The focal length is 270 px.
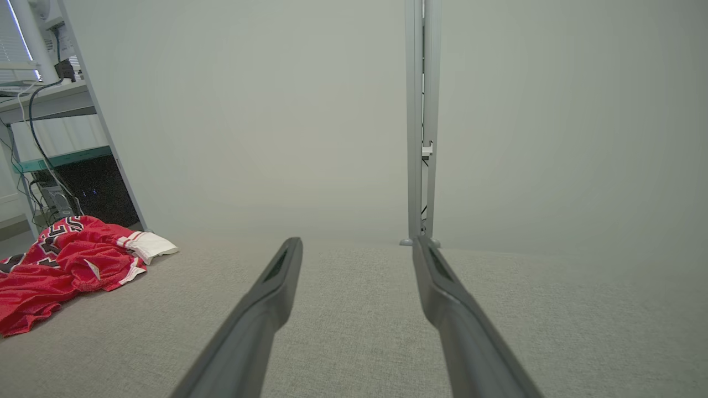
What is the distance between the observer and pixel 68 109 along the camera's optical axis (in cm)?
92.3

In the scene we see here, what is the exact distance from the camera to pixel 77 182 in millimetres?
1402

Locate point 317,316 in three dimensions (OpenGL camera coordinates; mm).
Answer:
(-43, -110, -311)

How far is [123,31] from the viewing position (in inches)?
29.05

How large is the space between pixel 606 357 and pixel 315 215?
688mm

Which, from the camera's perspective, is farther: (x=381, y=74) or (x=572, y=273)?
(x=381, y=74)

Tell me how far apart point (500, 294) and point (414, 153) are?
437 mm

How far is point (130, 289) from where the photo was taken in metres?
0.40

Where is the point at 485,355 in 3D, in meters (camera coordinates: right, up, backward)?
(0.030, -0.031, -0.061)

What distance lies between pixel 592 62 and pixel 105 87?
1301 mm

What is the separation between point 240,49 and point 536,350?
0.84 metres

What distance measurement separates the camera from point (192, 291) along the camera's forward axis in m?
0.38

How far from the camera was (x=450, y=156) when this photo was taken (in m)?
0.66

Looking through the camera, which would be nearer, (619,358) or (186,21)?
(619,358)

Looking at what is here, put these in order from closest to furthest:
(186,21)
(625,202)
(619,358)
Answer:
(619,358) < (625,202) < (186,21)

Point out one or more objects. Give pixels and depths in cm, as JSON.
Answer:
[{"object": "garment", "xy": [66, 260], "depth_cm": 38.3}]

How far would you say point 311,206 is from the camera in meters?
0.81

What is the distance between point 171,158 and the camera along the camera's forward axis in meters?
0.87
